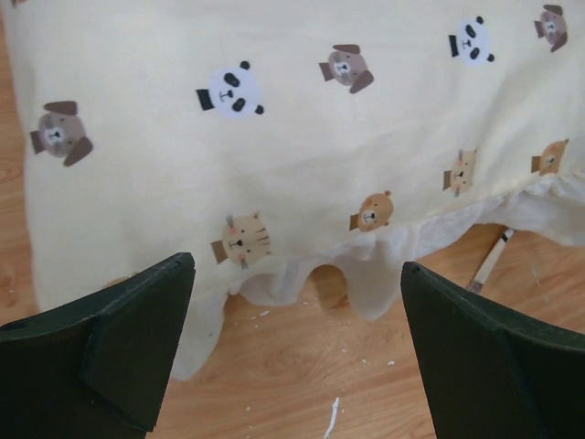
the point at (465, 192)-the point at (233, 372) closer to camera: the point at (465, 192)
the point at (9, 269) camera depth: 28.7 cm
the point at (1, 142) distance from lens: 30.8 cm
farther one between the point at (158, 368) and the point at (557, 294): the point at (557, 294)
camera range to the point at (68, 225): 16.7 cm
